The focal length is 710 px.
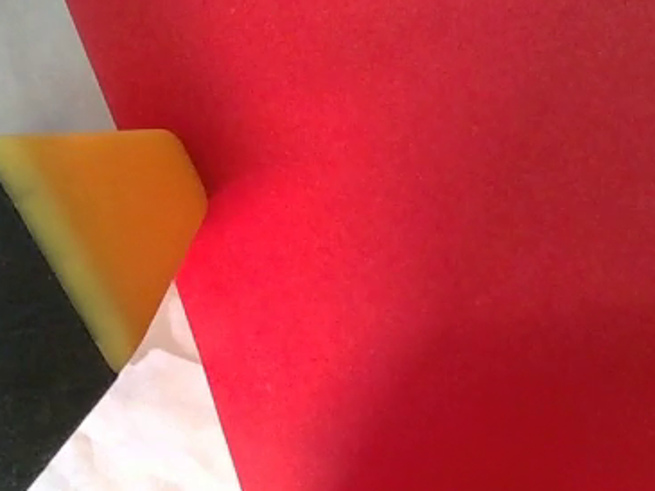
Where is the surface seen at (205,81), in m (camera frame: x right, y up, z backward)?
(-0.020, 0.027, -0.116)

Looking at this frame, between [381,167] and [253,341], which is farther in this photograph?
[253,341]

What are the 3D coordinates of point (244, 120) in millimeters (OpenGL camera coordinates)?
(-13, 20, -113)

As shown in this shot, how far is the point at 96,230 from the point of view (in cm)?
9.3

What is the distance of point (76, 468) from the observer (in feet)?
0.618

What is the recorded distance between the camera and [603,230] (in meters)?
0.084

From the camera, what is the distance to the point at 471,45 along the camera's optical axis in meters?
0.088

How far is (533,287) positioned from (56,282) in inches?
2.37

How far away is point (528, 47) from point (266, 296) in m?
0.058

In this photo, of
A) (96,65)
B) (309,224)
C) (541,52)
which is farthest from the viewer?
(96,65)

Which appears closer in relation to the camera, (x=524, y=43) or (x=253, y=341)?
(x=524, y=43)

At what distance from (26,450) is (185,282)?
58 millimetres

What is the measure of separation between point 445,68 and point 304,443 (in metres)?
0.069

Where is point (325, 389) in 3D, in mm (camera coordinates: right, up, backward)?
(0, -24, -118)

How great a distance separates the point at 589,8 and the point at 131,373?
11.8 centimetres

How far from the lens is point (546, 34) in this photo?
8.2 cm

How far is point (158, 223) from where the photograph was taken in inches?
4.16

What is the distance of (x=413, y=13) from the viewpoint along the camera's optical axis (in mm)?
91

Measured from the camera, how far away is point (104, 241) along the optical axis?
9.4 cm

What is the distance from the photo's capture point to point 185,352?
0.459 ft

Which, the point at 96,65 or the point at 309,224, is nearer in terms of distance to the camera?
the point at 309,224

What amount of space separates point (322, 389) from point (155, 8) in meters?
0.070

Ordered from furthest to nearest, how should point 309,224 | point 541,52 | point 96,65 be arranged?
point 96,65 → point 309,224 → point 541,52
